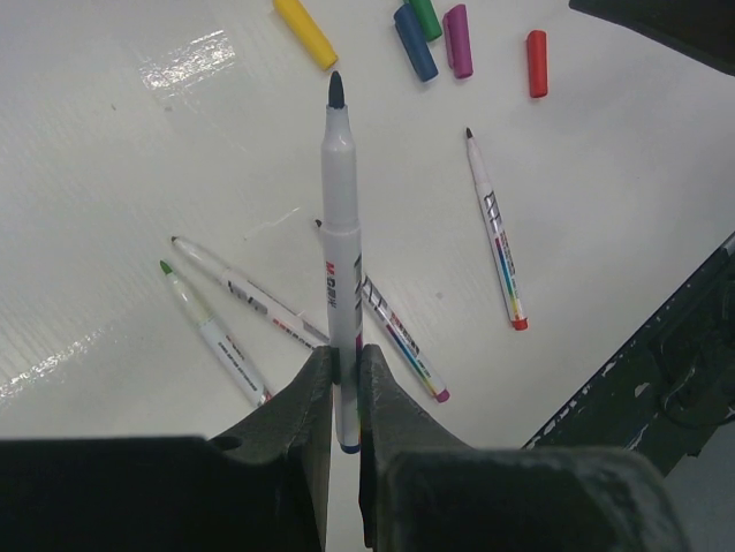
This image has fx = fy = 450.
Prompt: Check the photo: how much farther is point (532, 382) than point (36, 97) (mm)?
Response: 112 mm

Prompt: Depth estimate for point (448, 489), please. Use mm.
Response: 33 mm

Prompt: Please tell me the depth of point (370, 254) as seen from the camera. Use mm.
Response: 259 mm

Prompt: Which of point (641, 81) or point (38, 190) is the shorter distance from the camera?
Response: point (38, 190)

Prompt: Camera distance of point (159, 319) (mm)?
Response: 215 mm

